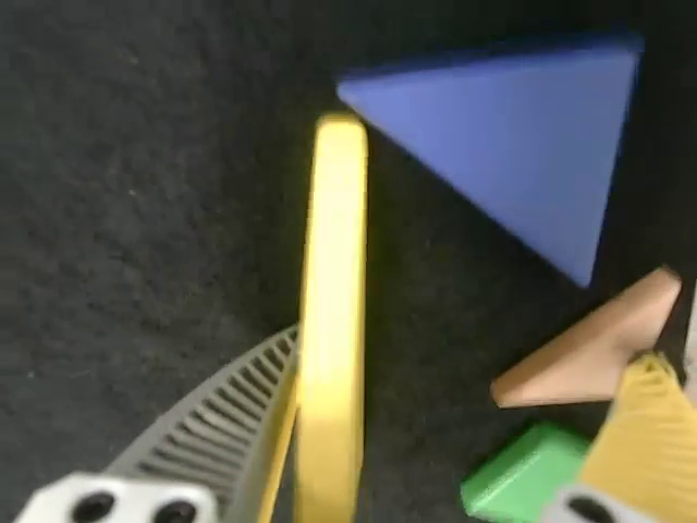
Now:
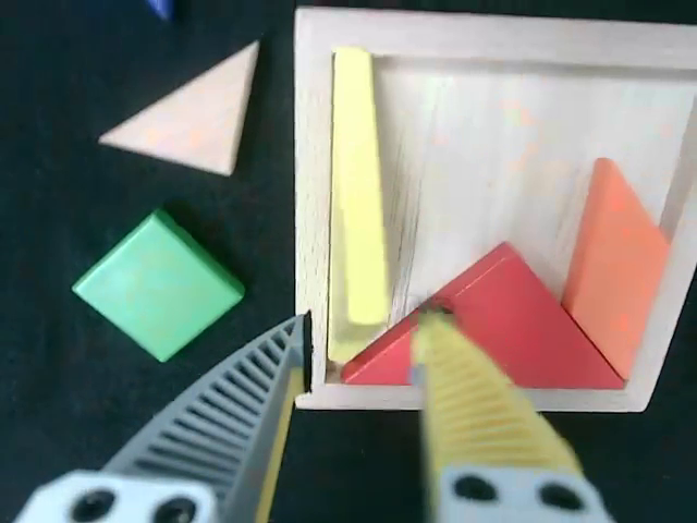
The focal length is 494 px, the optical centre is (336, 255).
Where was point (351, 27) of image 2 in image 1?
out of view
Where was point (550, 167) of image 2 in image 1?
out of view
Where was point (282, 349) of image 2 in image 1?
on the gripper
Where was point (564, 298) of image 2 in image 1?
out of view
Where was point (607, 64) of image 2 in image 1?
out of view
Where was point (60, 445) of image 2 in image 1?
out of view
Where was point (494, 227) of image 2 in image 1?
out of view
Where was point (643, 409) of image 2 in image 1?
out of view
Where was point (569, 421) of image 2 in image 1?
out of view
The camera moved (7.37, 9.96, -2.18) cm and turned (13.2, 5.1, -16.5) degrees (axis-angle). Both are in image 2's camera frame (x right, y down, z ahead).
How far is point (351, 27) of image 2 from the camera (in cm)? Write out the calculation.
Match in image 1: out of view, so can't triangulate
Depth ~ 12.4 cm
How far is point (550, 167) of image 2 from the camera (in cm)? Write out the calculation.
Match in image 1: out of view, so can't triangulate
Depth ~ 13.8 cm
